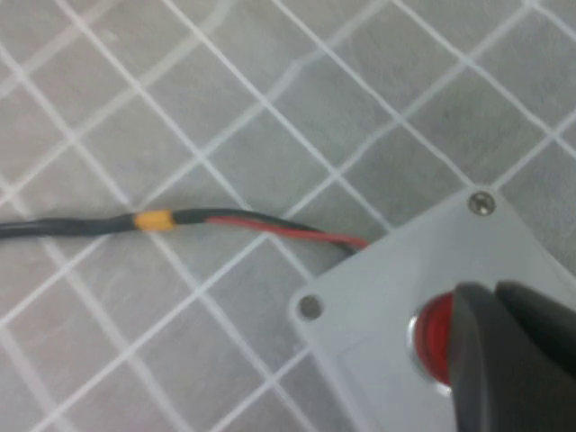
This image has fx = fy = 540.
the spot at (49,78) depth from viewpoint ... 271 mm
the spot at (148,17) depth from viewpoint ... 271 mm
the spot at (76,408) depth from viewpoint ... 229 mm
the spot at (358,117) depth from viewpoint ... 243 mm
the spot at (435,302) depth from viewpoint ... 144 mm
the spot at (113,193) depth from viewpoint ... 251 mm
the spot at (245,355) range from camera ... 225 mm
